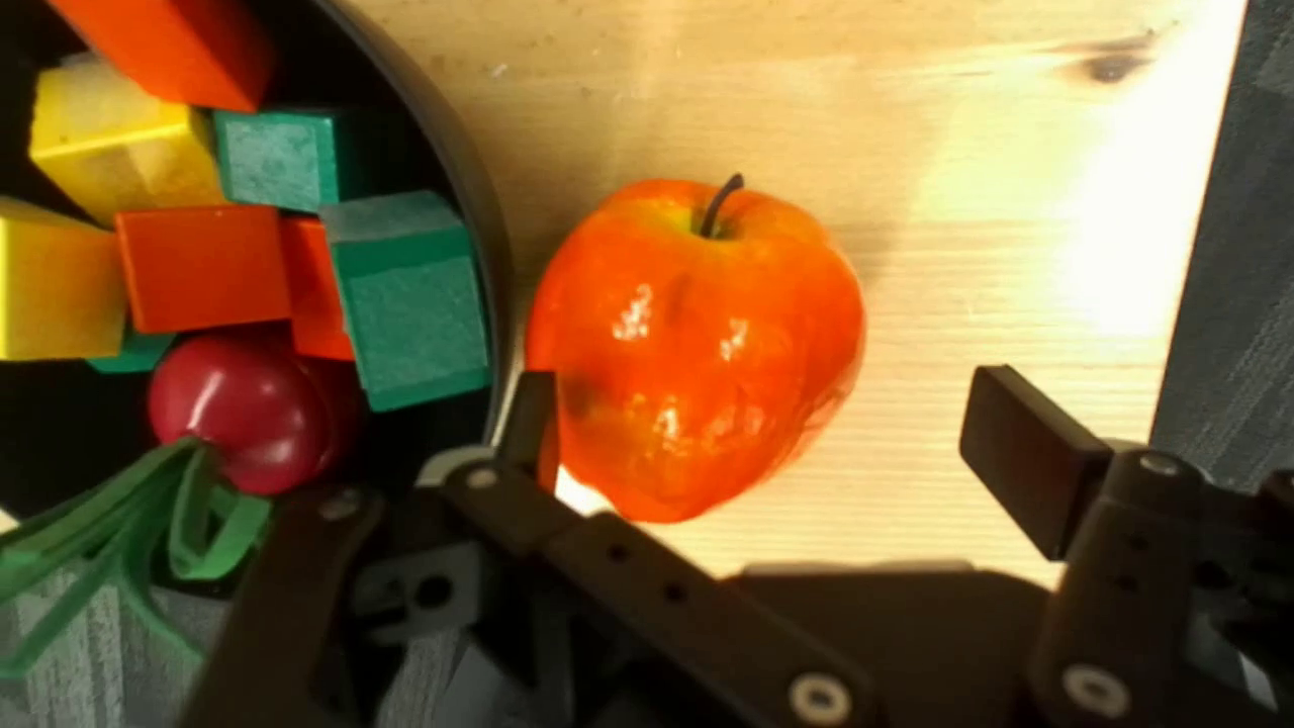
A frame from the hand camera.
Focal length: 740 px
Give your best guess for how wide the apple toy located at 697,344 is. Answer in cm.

roughly 8.1 cm

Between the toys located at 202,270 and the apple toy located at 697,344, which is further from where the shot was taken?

the toys

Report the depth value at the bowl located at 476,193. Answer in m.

roughly 0.187 m

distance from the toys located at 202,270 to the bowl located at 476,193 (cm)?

roughly 8.2 cm

